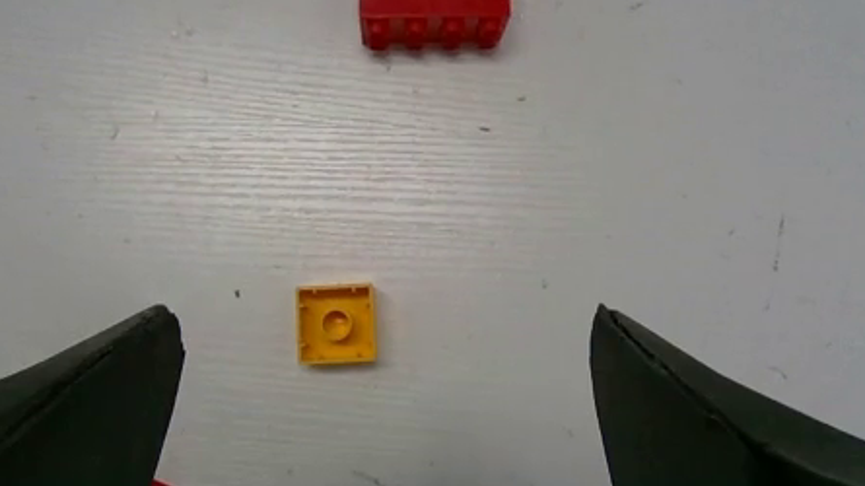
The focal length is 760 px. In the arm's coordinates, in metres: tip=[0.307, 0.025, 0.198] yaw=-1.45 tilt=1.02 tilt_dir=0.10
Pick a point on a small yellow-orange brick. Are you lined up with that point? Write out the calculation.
Small yellow-orange brick: pixel (337, 325)
Going straight down, the gripper lands at: (391, 333)
Error right in the image ≈ -0.022 m
Error up in the image ≈ 0.004 m
Image right, in the arm's axes = (cos(yaw), sin(yaw)) = (cos(-1.45), sin(-1.45)) = (0.121, -0.993)
Image up, in the arm's axes = (-sin(yaw), cos(yaw)) = (0.993, 0.121)
Move = error right * image right + error up * image up = -0.022 * (0.121, -0.993) + 0.004 * (0.993, 0.121) = (0.001, 0.022) m
New position = tip + move = (0.307, 0.025) + (0.001, 0.022) = (0.308, 0.047) m
Distance to move = sqrt(0.001^2 + 0.022^2) = 0.022 m
Lined up (within 0.02 m)? 0.022 >= 0.02, so no
